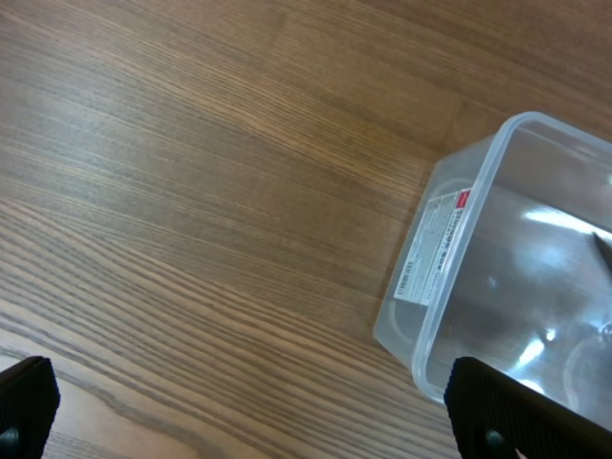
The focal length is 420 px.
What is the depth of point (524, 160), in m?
0.350
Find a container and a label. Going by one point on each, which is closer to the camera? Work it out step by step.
Container: at (502, 298), depth ≈ 34.7 cm
Label: at (423, 267), depth ≈ 26.7 cm
Compare the depths: 26.7 < 34.7
Answer: label
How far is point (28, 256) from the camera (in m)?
0.312
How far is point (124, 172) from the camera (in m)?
0.319
